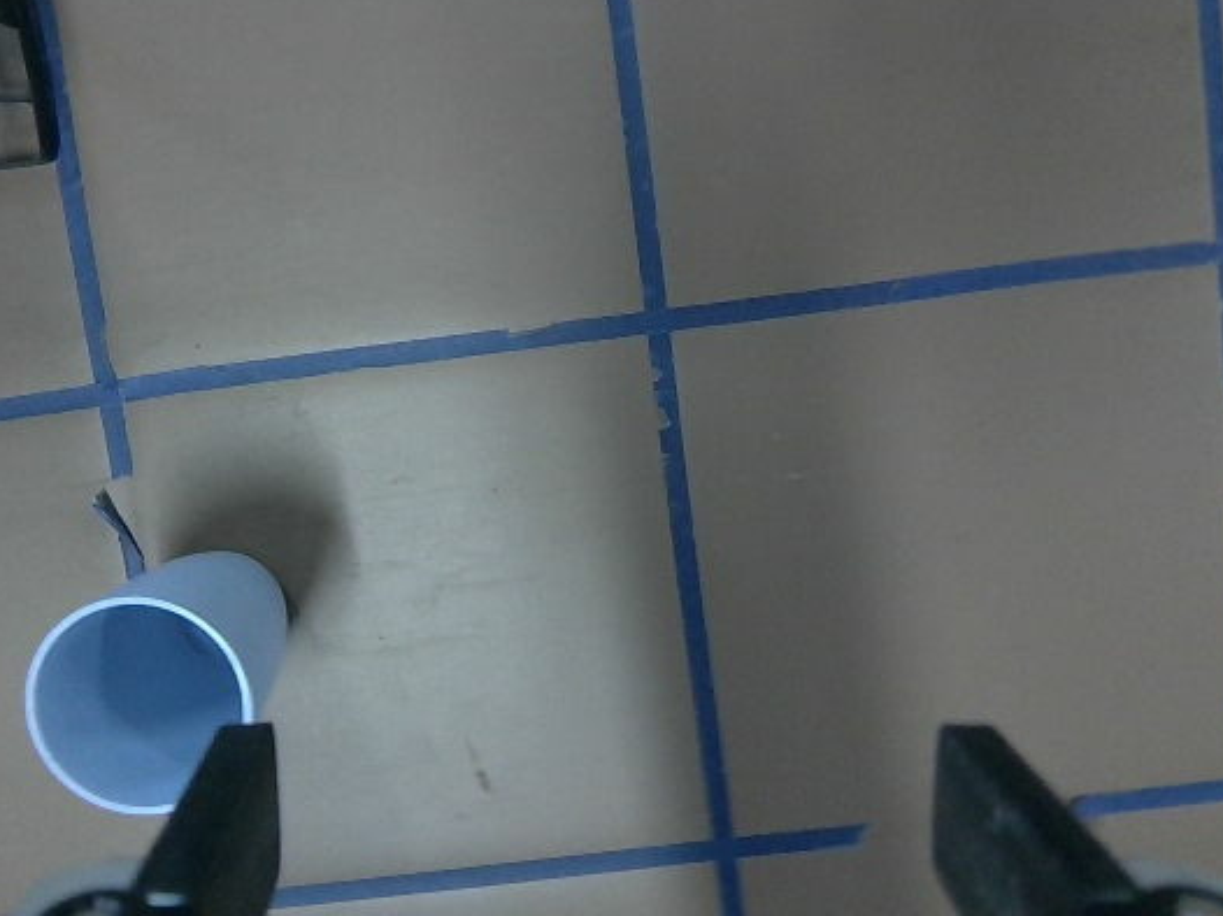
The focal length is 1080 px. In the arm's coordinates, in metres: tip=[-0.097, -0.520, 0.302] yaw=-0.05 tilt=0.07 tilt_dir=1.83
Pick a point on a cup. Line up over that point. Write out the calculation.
Cup: at (170, 659)
Spot straight below the gripper: (565, 461)
Gap right in the image ≈ -0.172 m
Gap up in the image ≈ -0.082 m
Image right, in the arm's axes = (cos(yaw), sin(yaw)) = (cos(-0.05), sin(-0.05)) = (0.999, -0.050)
Image up, in the arm's axes = (-sin(yaw), cos(yaw)) = (0.050, 0.999)
Move = gap right · image right + gap up · image up = -0.172 · (0.999, -0.050) + (-0.082) · (0.050, 0.999) = (-0.176, -0.073) m
Goal = tip + move = (-0.097, -0.520) + (-0.176, -0.073) = (-0.273, -0.593) m
Length of the move = √((-0.176)² + (-0.073)²) = 0.191 m
Lined up already (within 0.02 m)? 0.191 ≥ 0.02, so no
